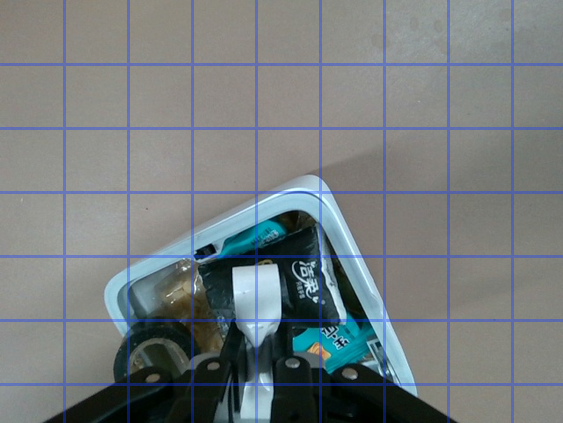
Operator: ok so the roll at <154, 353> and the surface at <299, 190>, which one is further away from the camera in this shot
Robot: the roll at <154, 353>
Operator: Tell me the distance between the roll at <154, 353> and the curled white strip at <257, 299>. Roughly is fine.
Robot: 4 inches
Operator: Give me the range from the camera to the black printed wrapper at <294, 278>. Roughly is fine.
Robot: 7 inches
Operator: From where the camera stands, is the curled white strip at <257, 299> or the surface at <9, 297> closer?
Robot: the curled white strip at <257, 299>
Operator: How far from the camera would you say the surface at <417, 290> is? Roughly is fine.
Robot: 12 inches
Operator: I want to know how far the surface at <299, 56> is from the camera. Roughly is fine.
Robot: 11 inches
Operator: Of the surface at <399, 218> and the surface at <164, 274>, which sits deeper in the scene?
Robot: the surface at <399, 218>
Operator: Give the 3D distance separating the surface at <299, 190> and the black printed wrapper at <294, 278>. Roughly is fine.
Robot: 2 inches
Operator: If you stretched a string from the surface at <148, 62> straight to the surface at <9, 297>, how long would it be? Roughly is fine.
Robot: 11 inches
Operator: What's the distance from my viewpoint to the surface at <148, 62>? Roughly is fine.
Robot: 11 inches
